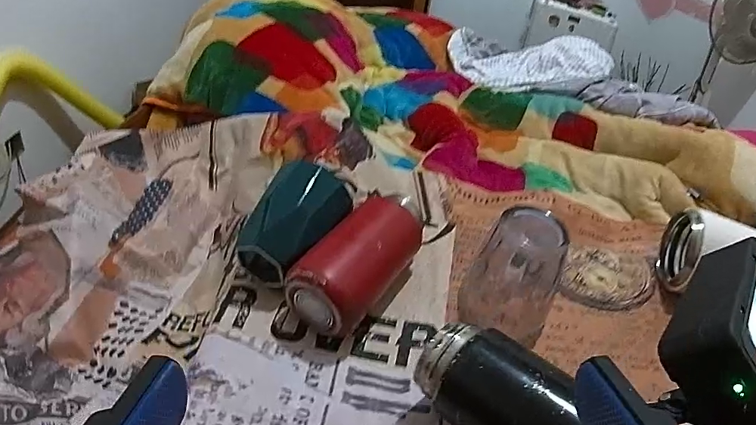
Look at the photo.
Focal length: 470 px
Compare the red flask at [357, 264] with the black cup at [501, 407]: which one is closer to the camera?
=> The black cup sits closer.
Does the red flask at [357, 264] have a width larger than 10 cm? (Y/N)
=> N
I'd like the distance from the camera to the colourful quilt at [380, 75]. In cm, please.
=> Somewhere near 92.0 cm.
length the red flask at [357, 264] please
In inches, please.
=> Roughly 4.5 in at its longest.
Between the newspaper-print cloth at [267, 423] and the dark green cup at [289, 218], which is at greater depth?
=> I'd go with the dark green cup.
